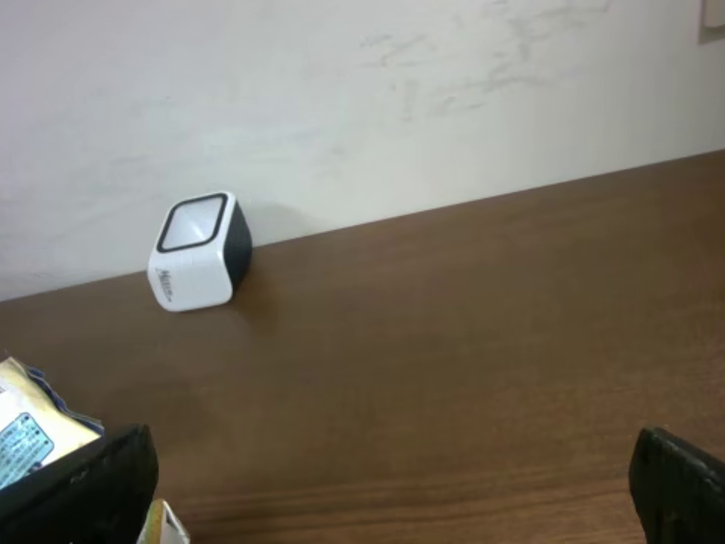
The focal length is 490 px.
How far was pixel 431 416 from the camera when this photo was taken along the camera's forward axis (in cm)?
32.4

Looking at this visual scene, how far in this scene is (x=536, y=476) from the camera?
26.5 cm

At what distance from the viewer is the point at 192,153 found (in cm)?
60.6

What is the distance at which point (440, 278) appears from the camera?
1.545ft

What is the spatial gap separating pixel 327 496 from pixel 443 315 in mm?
182

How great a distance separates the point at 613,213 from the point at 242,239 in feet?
1.370

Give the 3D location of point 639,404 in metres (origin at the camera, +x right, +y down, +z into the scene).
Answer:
(0.168, 0.080, 0.286)

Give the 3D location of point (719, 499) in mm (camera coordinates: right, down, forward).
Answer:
(52, 33, 67)

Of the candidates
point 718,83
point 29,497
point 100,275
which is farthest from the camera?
point 100,275

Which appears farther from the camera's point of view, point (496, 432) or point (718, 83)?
point (718, 83)

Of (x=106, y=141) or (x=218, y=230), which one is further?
(x=106, y=141)

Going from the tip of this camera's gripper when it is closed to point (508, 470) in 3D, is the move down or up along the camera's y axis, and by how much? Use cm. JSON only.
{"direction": "down", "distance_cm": 7.9}

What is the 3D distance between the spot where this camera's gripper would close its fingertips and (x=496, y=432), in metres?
0.226

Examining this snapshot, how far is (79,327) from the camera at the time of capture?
59.0cm

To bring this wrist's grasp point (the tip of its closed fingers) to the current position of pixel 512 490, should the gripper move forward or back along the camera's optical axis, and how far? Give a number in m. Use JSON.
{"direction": "forward", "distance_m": 0.167}

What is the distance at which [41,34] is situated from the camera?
55.1cm

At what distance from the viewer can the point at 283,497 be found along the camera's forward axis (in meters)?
0.301

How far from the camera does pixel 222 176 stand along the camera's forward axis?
2.026 feet

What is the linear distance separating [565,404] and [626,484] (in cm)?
6.2

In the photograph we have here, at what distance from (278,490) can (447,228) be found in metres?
0.346

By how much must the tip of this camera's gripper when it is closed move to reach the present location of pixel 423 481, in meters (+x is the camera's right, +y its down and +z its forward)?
(0.030, 0.087, 0.189)

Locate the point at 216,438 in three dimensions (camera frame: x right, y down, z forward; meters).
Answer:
(-0.105, 0.122, 0.363)

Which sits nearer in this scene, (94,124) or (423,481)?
(423,481)

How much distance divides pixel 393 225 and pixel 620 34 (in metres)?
0.325

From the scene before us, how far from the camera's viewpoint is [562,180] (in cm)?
58.8

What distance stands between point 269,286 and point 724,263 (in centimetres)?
43.1

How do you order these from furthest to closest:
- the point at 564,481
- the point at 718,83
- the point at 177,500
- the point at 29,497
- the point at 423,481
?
the point at 718,83, the point at 177,500, the point at 423,481, the point at 564,481, the point at 29,497
